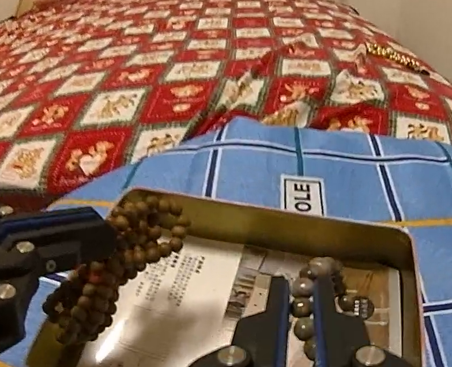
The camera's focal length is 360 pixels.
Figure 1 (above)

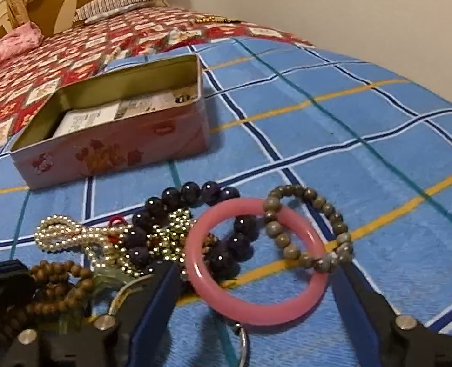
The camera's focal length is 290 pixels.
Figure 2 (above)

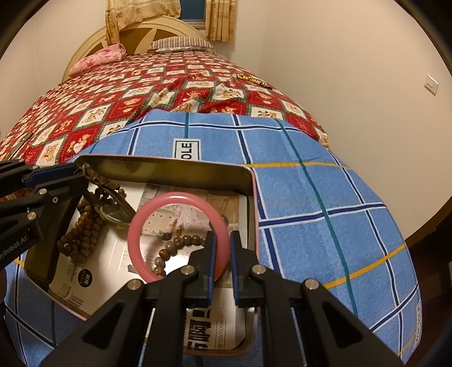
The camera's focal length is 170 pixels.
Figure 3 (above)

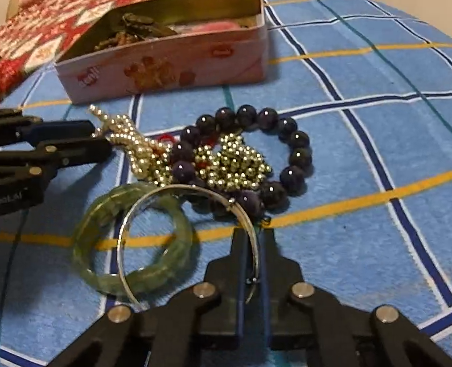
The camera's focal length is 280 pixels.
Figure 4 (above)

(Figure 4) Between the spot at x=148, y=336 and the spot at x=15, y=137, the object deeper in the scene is the spot at x=15, y=137.
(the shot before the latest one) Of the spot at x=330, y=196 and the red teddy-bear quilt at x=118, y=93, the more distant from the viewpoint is the red teddy-bear quilt at x=118, y=93.
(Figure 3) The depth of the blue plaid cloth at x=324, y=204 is eighteen centimetres.
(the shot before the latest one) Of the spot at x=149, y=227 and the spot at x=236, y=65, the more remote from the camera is the spot at x=236, y=65.
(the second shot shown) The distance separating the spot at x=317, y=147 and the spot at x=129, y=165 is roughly sixteen centimetres.
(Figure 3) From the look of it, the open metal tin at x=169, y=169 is sixteen centimetres from the camera.
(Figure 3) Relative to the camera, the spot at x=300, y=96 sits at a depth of one hundred thirty centimetres.
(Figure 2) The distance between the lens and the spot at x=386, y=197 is seventeen centimetres.
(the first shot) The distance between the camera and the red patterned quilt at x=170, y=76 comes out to fifty centimetres.
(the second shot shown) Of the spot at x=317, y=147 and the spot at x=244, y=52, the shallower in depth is the spot at x=317, y=147.
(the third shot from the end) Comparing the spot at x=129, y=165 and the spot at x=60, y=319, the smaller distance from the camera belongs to the spot at x=60, y=319.
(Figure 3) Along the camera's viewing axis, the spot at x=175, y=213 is seventeen centimetres out.
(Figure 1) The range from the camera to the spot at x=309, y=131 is thirty-five centimetres.
